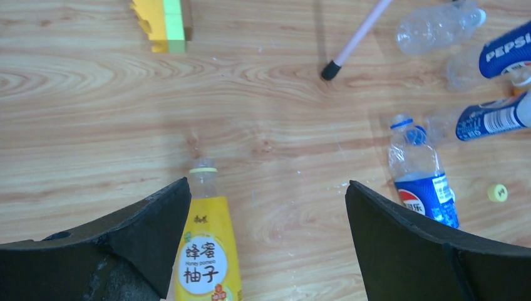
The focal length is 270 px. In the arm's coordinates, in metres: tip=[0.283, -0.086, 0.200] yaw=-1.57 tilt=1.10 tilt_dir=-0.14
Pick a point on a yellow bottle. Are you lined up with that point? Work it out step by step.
Yellow bottle: pixel (207, 269)
Going straight down, the gripper lands at: (226, 195)
Error right in the picture ≈ -0.022 m
Error up in the picture ≈ -0.073 m
Picture right, in the arm's axes = (cos(yaw), sin(yaw)) = (cos(-1.57), sin(-1.57)) = (0.001, -1.000)
Picture up, in the arm's axes = (-sin(yaw), cos(yaw)) = (1.000, 0.001)
Move = error right * picture right + error up * picture up = -0.022 * (0.001, -1.000) + (-0.073) * (1.000, 0.001) = (-0.073, 0.022) m
Goal = tip + move = (0.283, -0.086) + (-0.073, 0.022) = (0.210, -0.064) m
Length of the move = sqrt((-0.073)^2 + 0.022^2) = 0.076 m
Lined up (within 0.02 m)? 0.076 >= 0.02, so no
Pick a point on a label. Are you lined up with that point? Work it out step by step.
Label: pixel (489, 118)
Going straight down, the gripper lands at: (226, 195)
Error right in the picture ≈ 0.300 m
Error up in the picture ≈ 0.093 m
Picture right, in the arm's axes = (cos(yaw), sin(yaw)) = (cos(-1.57), sin(-1.57)) = (0.001, -1.000)
Picture up, in the arm's axes = (-sin(yaw), cos(yaw)) = (1.000, 0.001)
Move = error right * picture right + error up * picture up = 0.300 * (0.001, -1.000) + 0.093 * (1.000, 0.001) = (0.093, -0.300) m
Goal = tip + move = (0.283, -0.086) + (0.093, -0.300) = (0.376, -0.386) m
Length of the move = sqrt(0.093^2 + (-0.300)^2) = 0.314 m
Lined up (within 0.02 m)? 0.314 >= 0.02, so no
